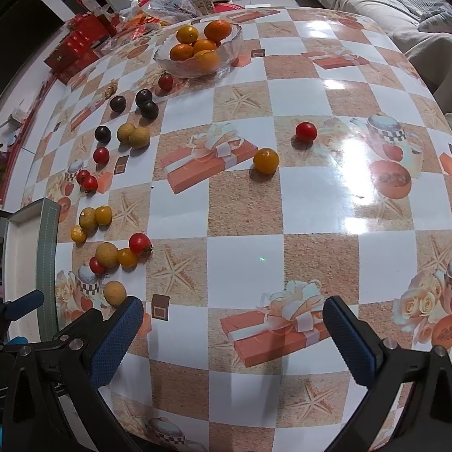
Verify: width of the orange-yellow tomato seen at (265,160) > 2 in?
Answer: No
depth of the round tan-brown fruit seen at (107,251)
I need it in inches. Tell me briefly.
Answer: Roughly 7.5 in.
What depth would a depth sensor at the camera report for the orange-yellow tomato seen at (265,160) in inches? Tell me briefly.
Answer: 6.9 in, roughly.
